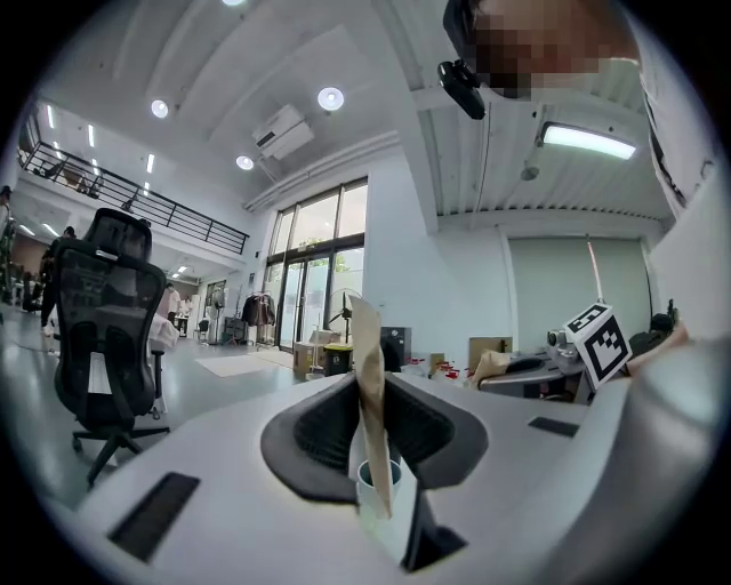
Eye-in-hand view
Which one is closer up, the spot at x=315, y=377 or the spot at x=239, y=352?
The spot at x=315, y=377

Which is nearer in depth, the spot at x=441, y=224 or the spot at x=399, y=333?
The spot at x=399, y=333

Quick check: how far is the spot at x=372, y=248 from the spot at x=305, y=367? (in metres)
Approx. 2.27 m

